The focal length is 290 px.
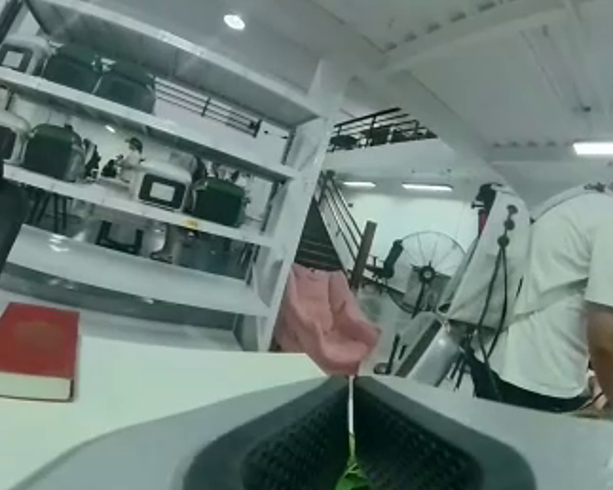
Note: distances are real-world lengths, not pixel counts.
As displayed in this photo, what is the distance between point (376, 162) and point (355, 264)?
2123 millimetres

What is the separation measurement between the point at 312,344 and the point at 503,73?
8.760 ft

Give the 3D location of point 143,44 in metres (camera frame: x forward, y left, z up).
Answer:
(1.271, 0.911, 1.054)

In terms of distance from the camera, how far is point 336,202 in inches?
251.18

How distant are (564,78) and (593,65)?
291 millimetres

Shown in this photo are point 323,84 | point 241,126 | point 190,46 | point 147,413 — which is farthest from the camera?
point 241,126

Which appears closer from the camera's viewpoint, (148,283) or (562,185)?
(148,283)

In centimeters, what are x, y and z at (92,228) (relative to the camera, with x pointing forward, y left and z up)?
(285.2, 237.0, 16.0)

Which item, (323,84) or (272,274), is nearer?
(272,274)

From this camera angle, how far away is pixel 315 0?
1912 millimetres

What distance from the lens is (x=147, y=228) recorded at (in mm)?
3043

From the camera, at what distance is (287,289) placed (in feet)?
6.55

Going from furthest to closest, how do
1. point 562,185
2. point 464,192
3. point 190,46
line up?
point 464,192
point 562,185
point 190,46

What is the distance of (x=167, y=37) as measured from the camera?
119.8cm

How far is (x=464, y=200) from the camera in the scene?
4.78 meters

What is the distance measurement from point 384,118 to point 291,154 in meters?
4.75

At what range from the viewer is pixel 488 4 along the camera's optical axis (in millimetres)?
1309

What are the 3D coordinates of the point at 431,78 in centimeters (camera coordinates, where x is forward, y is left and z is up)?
(241.6, -120.7, 166.8)

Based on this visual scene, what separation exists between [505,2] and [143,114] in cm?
224.8

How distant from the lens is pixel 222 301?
168.3cm

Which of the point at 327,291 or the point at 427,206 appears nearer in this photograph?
the point at 327,291

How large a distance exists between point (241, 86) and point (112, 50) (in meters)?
0.86

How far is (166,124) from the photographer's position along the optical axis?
1.30 m
